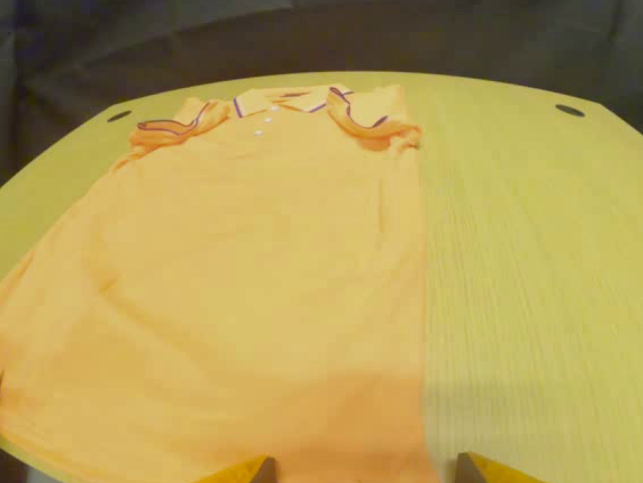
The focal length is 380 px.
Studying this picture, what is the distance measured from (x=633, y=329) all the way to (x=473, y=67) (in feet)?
2.17

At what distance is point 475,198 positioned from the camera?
27.7 cm

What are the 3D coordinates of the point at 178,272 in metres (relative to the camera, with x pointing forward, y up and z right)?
(0.235, -0.020, -0.098)

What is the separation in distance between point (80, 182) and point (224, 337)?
14.42 inches

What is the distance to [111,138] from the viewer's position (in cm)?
51.3

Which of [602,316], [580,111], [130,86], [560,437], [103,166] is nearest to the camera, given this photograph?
[560,437]

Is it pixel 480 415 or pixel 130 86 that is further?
pixel 130 86

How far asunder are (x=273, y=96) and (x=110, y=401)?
19.88 inches

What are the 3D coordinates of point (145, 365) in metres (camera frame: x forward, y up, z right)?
(0.176, -0.073, -0.101)

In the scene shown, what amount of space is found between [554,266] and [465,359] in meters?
0.11

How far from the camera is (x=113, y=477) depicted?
124mm

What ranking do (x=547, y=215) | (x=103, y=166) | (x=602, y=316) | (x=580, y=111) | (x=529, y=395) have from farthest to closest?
(x=580, y=111) > (x=103, y=166) > (x=547, y=215) > (x=602, y=316) > (x=529, y=395)

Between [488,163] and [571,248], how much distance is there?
0.14 meters

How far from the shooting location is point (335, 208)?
0.906 feet

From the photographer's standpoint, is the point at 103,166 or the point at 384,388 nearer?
the point at 384,388

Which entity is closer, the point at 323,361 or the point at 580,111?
the point at 323,361

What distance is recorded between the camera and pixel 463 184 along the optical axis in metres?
0.29

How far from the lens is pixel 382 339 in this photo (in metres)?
0.18

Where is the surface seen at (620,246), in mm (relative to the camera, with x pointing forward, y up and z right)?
(223, 10, 239)

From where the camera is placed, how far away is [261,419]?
0.491 ft

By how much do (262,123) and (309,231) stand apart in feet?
0.82

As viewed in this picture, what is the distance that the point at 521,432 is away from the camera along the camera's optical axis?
0.423 ft

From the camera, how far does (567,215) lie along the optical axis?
10.05 inches
